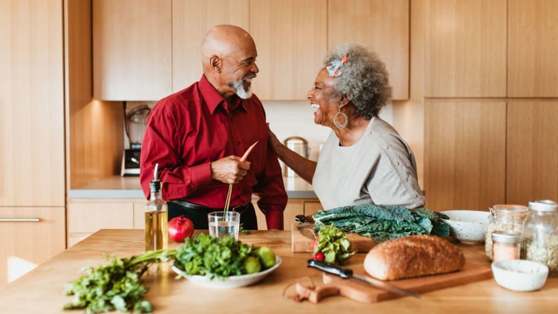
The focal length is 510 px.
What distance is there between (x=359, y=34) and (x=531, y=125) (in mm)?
1216

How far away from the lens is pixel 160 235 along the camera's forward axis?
1.49 meters

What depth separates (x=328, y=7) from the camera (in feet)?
11.1

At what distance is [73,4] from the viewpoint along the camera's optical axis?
3.17 metres

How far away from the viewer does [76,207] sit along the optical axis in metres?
3.16

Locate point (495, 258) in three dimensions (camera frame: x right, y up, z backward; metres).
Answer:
(0.58, -0.27, -1.36)

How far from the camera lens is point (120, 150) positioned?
3934 mm

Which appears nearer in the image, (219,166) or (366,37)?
(219,166)

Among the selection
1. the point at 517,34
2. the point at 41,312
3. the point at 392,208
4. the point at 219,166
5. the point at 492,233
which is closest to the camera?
the point at 41,312

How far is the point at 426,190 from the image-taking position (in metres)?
3.12

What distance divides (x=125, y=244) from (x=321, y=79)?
3.79 ft

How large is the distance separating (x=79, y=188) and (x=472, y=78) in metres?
2.53

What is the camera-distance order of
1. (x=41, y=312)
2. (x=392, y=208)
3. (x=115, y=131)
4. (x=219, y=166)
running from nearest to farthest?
(x=41, y=312)
(x=392, y=208)
(x=219, y=166)
(x=115, y=131)

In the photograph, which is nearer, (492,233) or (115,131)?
(492,233)

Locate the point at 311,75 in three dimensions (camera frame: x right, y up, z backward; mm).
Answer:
(221, 547, -3426)

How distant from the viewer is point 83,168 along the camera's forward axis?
3.33 meters

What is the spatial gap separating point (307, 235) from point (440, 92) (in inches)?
72.1

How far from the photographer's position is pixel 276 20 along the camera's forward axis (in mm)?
3381

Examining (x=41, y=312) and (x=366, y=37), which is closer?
(x=41, y=312)

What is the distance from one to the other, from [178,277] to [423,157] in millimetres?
2155

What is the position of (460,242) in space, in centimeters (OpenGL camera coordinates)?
(59, -28, -167)

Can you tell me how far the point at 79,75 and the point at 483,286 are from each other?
281 centimetres

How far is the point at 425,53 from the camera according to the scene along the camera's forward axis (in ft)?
10.1
